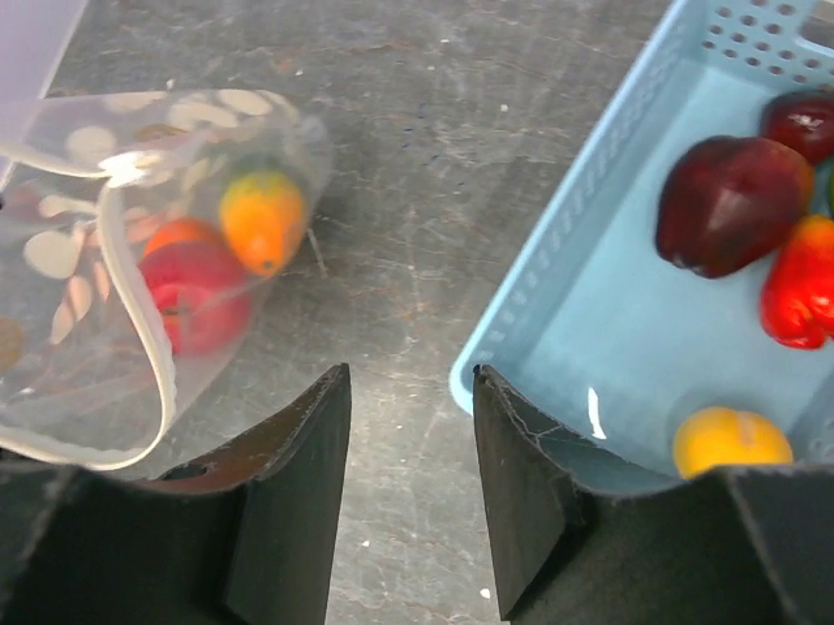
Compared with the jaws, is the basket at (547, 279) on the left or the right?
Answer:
Should be right.
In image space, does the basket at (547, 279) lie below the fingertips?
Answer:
No.
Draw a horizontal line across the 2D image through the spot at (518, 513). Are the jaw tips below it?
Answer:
No.
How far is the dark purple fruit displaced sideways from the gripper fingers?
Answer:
About 176 mm right.
